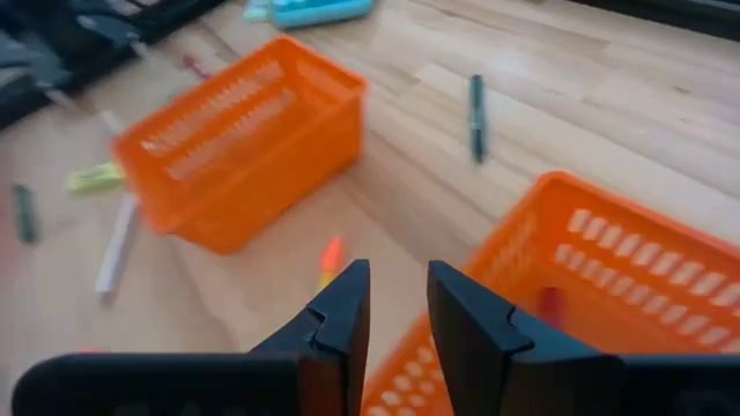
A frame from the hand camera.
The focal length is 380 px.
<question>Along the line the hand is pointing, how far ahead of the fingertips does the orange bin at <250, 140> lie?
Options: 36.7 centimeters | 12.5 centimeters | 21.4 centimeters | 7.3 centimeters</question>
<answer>21.4 centimeters</answer>
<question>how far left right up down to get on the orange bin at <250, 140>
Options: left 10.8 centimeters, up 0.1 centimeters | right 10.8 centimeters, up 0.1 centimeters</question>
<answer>left 10.8 centimeters, up 0.1 centimeters</answer>
